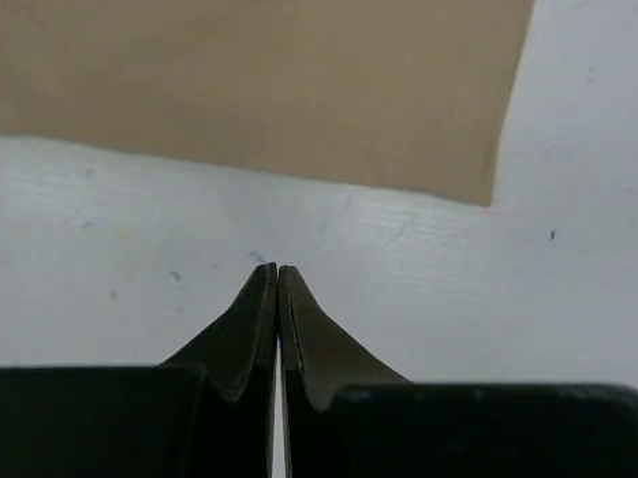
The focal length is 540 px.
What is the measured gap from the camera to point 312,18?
0.729 feet

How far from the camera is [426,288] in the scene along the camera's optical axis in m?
0.27

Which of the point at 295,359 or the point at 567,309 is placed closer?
the point at 295,359

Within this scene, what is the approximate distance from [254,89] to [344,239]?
3.14 inches

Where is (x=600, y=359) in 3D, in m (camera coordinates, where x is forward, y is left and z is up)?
(0.285, -0.143, -0.061)

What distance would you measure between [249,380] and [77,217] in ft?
0.64

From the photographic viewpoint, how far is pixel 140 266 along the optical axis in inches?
9.77

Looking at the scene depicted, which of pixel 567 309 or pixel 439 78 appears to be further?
pixel 567 309

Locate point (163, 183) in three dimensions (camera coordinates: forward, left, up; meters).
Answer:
(0.237, 0.070, 0.025)

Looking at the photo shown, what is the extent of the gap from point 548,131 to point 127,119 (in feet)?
0.62

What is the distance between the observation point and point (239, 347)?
90 millimetres

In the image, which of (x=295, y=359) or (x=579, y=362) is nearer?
(x=295, y=359)

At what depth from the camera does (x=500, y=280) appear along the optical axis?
0.875 ft

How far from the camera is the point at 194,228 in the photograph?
0.24 metres

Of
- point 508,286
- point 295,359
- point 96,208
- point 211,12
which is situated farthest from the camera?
point 508,286

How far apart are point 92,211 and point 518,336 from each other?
8.47 inches

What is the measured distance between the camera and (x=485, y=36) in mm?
231

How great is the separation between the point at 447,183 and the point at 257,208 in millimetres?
88

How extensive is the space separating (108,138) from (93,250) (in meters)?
0.05

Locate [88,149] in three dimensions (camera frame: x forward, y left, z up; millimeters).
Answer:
(229, 102, 40)

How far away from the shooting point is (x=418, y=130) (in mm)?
240

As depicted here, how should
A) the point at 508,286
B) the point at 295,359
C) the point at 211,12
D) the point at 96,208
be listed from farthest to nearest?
the point at 508,286 > the point at 96,208 > the point at 211,12 > the point at 295,359

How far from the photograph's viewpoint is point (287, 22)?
0.22 m
